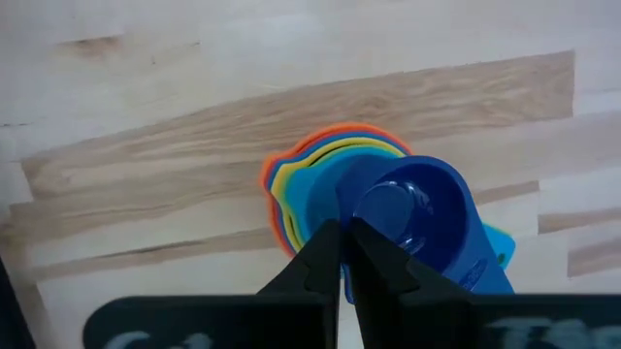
What's the additional depth of the spot at pixel (15,276) compared with the spot at pixel (430,209)? Measure in millimeters. About 88mm
What depth does the camera see the spot at pixel (62,250) at? Measure in millimeters. About 218mm
How far does the spot at pixel (39,211) sit from the spot at pixel (171,156)? Measure in millimeters. About 97mm
How much distance separates the camera from the spot at pixel (39,211)? Measure in millimeters. About 210mm
Depth to the spot at pixel (171,156), please. Measure in millimeters. About 211mm
Please report the distance between the lens and the spot at pixel (110,27). Measure in millimeters. About 187mm
How far do you reckon the spot at pixel (430,209) is from the spot at pixel (184,73)? Measure in millimeters. About 167mm
distance camera the spot at pixel (184,73)
Measure in millimeters. About 199mm
